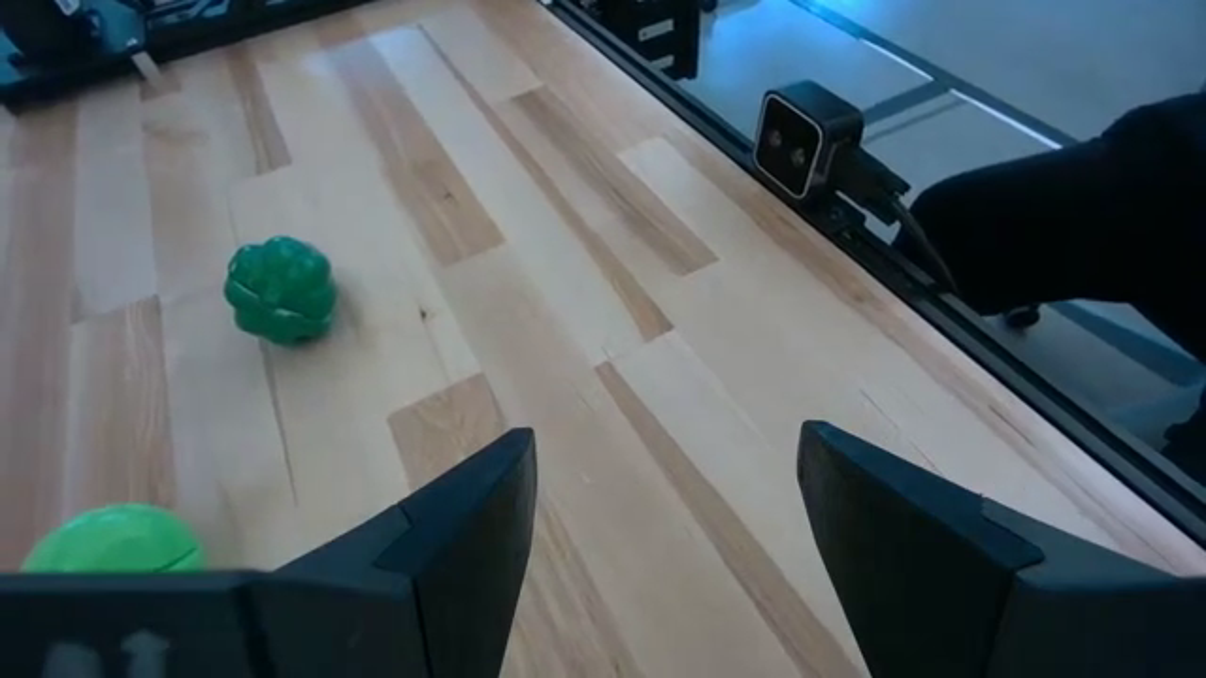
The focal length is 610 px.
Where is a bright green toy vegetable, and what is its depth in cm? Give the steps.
Pixel: (277, 290)
Edge pixels: (266, 241), (295, 343)
Size in pixels = sqrt((295 - 266)^2 + (343 - 241)^2) = 106 px
True size ≈ 4.8 cm
Depth = focal length * true size / size in pixels = 610 * 4.8 / 106 = 27.6 cm
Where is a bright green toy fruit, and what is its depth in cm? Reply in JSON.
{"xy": [127, 537], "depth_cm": 20.0}
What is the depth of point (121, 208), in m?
0.386
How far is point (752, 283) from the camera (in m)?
0.305
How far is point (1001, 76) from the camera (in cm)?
196.8
